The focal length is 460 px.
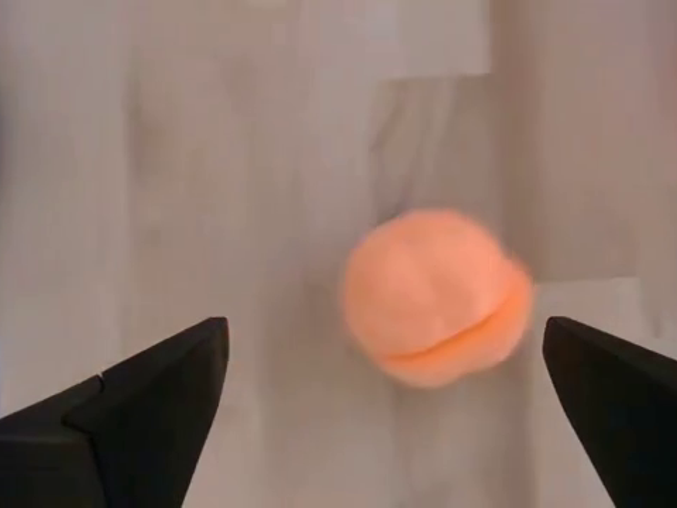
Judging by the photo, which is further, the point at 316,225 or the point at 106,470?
the point at 316,225

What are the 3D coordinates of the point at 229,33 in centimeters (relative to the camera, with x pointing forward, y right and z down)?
(17.8, -4.2, -8.6)

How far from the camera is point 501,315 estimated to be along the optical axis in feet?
0.49

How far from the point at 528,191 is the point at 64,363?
185 millimetres

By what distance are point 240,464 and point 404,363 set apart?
0.07m

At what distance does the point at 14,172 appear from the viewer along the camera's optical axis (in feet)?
0.59

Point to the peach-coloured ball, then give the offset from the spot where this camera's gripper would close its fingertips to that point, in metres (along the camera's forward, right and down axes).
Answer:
(435,298), offset (0.037, 0.017, -0.005)

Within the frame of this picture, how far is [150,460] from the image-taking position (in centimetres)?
7.3

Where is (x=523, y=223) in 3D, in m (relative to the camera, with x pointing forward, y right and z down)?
(0.165, 0.068, -0.011)

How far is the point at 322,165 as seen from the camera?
17.2 centimetres

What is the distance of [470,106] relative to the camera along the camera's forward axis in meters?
0.17

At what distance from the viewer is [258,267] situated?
171 mm

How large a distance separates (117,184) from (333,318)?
97mm

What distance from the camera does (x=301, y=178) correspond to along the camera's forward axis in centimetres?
17.2

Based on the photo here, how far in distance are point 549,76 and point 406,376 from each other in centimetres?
12.2

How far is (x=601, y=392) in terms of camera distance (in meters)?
0.09

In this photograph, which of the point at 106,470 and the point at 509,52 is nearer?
the point at 106,470
